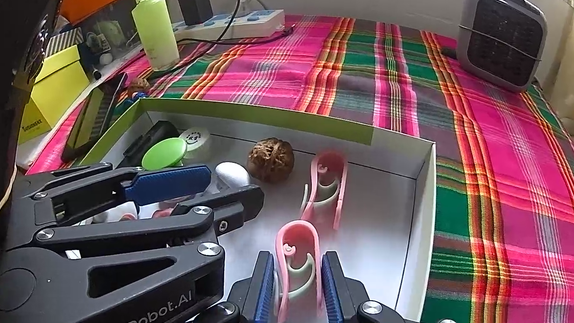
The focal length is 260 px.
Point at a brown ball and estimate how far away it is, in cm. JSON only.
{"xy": [270, 163], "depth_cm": 14.7}
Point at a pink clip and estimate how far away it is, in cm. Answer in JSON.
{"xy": [328, 167], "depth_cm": 14.8}
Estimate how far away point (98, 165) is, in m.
0.116
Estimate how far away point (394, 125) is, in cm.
19.2
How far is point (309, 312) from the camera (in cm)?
11.9
